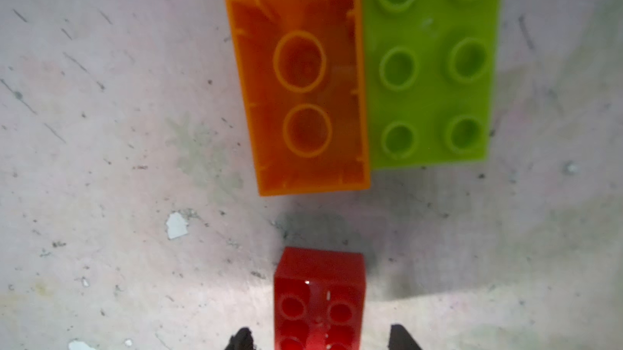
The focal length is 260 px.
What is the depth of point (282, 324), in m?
0.09
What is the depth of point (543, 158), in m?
0.09
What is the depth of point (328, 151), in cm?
7.3
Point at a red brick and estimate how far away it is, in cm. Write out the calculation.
Location: (318, 310)
Edges: (274, 319), (361, 327)
Apparent size = √((361 − 274)² + (327 − 319)²) = 87 px
Real size ≈ 3.1 cm
Depth = focal length × real size / apparent size = 260 × 3.1 / 87 = 9.3 cm
